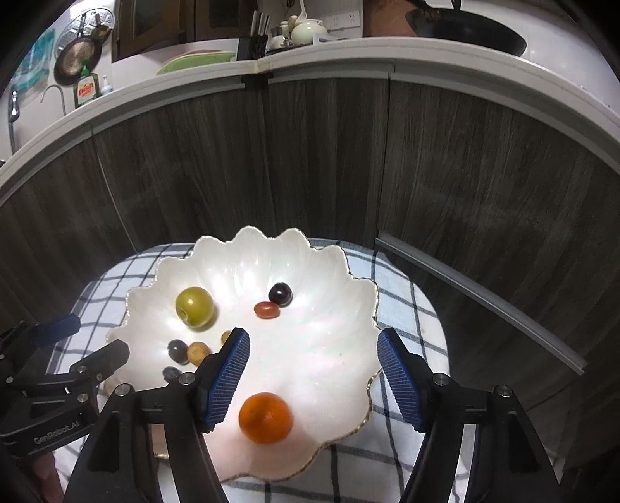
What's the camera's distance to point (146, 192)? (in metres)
Approx. 0.44 m
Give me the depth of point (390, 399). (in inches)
Approx. 8 in
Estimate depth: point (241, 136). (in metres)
Approx. 0.55 m
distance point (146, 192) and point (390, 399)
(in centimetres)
Approx. 61 cm
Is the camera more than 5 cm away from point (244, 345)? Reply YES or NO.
YES
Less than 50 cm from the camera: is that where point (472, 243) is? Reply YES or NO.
YES
